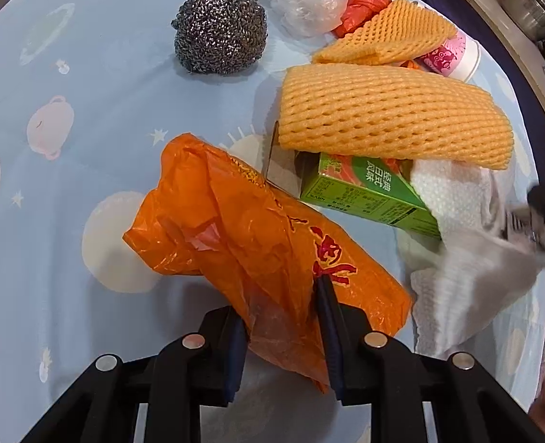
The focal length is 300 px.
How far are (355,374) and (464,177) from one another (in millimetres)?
145

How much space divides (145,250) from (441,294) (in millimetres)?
162

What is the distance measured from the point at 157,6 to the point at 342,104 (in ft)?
0.583

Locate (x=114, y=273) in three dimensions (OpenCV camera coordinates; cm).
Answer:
(-7.7, 2.6, 12.7)

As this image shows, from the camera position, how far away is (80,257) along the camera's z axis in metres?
0.124

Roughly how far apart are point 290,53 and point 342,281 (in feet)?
0.550

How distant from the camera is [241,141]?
163mm

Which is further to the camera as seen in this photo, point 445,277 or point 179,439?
point 445,277

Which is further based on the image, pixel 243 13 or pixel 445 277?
pixel 445 277

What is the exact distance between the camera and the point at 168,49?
16.8 centimetres

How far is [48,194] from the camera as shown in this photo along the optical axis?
0.409 ft

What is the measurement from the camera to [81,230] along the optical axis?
0.416 feet

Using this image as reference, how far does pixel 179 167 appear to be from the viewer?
0.092 meters

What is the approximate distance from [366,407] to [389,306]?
0.072m

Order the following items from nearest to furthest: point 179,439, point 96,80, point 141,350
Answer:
1. point 179,439
2. point 141,350
3. point 96,80

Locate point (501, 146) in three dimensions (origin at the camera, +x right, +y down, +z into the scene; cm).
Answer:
(12.9, -4.1, 12.6)

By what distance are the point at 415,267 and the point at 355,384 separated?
0.133 metres

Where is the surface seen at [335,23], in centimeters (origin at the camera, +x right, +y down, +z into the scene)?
(4.5, -14.2, 17.5)

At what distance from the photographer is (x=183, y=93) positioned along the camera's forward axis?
0.529 feet

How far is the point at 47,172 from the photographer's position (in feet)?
0.417

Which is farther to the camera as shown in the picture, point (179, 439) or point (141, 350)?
point (141, 350)

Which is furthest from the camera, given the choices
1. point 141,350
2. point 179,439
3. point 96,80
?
point 96,80

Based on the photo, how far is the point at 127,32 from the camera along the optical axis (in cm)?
16.3
